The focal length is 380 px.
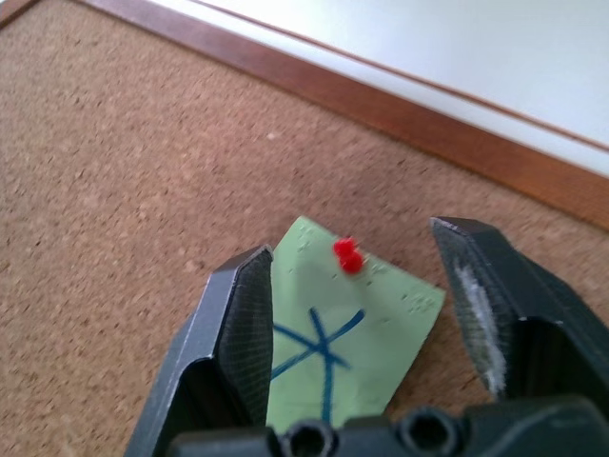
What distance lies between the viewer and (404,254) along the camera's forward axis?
0.14 m

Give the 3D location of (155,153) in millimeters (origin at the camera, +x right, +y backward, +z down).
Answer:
(-64, -165, -33)

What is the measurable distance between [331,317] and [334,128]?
8.4cm

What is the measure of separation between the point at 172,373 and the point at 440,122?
0.14 metres

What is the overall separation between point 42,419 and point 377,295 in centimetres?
11.5

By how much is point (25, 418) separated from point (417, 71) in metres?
0.21

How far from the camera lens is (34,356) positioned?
0.13 meters

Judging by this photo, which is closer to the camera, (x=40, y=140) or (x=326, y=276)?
(x=326, y=276)

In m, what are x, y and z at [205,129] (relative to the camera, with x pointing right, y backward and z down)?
(-0.043, -0.170, -0.045)

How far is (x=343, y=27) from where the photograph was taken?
20.9 centimetres

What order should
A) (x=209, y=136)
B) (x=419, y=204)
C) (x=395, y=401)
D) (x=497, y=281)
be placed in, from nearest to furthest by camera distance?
(x=497, y=281), (x=395, y=401), (x=419, y=204), (x=209, y=136)

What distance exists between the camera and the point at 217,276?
0.286ft

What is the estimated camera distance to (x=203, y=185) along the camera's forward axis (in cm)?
15.6

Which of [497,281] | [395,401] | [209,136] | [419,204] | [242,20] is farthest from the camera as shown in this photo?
[242,20]

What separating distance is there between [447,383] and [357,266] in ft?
0.15

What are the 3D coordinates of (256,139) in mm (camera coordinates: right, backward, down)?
(-19, -165, -39)

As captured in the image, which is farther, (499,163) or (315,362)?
(499,163)

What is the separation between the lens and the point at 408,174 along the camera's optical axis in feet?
0.50

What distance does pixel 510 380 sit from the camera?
6.8 cm

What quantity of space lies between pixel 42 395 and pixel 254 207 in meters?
0.10

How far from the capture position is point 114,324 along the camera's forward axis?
0.13m

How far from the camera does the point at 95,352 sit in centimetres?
12.8

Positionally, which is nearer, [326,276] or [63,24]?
[326,276]
